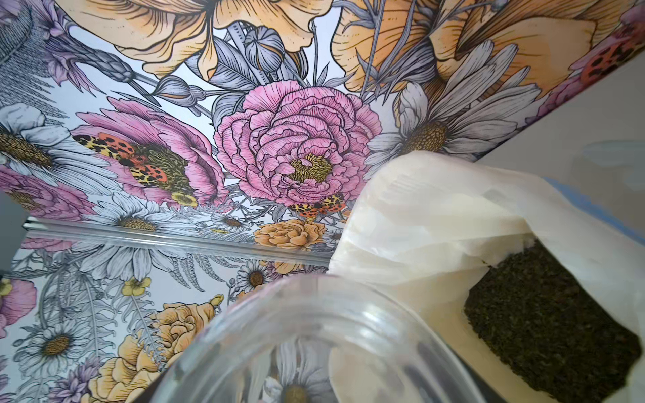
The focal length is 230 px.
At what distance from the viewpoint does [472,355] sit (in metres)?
0.340

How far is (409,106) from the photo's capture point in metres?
0.361

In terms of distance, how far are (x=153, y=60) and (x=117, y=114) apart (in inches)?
5.11

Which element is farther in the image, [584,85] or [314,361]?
[584,85]

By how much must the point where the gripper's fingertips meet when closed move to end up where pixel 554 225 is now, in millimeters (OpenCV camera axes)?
(121, -44, 20)

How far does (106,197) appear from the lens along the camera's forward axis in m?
0.552

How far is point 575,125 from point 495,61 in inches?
6.19

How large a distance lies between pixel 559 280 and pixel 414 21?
0.358 m

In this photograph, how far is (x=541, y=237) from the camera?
123 millimetres

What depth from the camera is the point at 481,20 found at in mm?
265

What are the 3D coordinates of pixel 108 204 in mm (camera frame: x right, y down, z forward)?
(-535, -16, 579)

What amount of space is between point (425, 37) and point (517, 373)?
442 millimetres

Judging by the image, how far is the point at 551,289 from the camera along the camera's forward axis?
300mm

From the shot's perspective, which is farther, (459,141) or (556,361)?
(459,141)

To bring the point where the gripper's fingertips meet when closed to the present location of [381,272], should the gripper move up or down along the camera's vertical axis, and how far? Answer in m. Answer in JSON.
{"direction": "down", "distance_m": 0.031}

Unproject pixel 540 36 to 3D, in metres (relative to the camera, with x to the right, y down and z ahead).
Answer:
(0.277, -0.202, 0.280)

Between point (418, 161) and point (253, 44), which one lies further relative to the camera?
point (253, 44)

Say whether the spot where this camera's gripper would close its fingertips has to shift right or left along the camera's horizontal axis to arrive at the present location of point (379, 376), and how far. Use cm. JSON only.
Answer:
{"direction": "right", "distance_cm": 1.6}

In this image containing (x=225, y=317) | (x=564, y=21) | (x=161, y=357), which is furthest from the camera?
(x=161, y=357)

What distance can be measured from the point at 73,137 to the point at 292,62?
1.358 feet

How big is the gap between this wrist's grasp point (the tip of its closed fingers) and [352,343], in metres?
0.016

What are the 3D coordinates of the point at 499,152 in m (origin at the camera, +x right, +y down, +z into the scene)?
(0.339, -0.101, 0.418)

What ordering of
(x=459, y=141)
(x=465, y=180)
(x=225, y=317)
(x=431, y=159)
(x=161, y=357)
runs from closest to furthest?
(x=225, y=317)
(x=465, y=180)
(x=431, y=159)
(x=459, y=141)
(x=161, y=357)

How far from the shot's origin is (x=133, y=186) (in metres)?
0.520

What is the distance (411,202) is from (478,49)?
0.212m

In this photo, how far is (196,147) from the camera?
42.4 centimetres

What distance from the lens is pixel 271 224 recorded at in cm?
69.6
